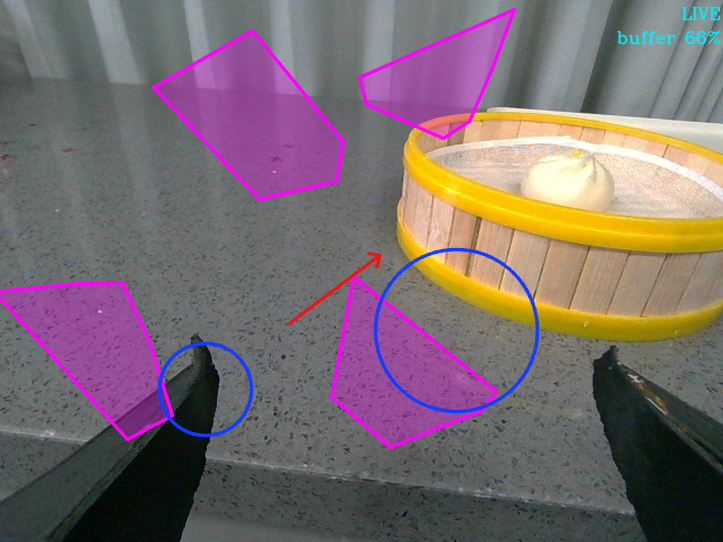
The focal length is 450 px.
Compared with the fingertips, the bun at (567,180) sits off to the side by 121 mm right.
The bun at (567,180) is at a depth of 282 mm.
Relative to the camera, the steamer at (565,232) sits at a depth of 206 mm.
